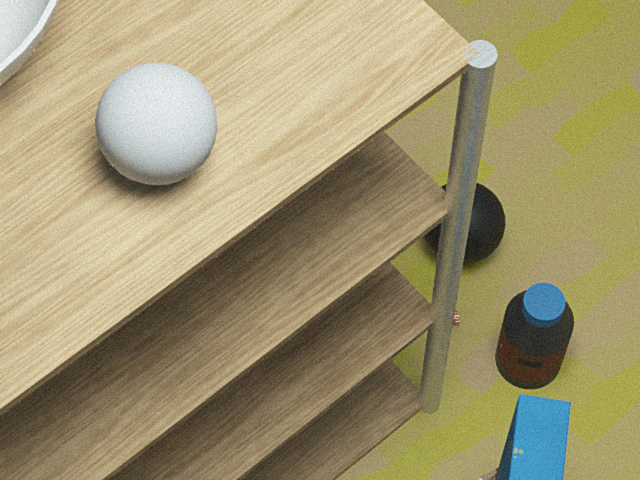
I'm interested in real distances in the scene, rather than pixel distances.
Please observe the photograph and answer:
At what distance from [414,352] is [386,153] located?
32.1 centimetres

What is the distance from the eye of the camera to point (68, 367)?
0.873 meters

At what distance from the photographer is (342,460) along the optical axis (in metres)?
1.176

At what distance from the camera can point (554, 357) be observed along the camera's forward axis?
115.8 centimetres

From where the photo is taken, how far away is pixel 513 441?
98.8cm

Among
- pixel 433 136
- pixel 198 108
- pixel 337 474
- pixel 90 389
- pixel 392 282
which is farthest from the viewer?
pixel 433 136

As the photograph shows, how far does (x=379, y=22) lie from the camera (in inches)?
31.07

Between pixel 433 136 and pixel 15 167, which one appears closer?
pixel 15 167

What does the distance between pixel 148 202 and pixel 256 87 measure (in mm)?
82

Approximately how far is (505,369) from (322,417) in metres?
0.145

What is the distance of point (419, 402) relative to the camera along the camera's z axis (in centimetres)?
119.3

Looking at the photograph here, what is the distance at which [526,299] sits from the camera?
3.695 feet

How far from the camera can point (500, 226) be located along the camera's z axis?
3.998ft

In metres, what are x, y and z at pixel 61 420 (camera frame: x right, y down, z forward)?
(-0.142, 0.099, 0.859)

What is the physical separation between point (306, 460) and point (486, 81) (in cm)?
46.8

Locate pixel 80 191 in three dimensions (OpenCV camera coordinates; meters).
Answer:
(-0.114, -0.023, 0.746)

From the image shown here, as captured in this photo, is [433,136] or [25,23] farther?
[433,136]
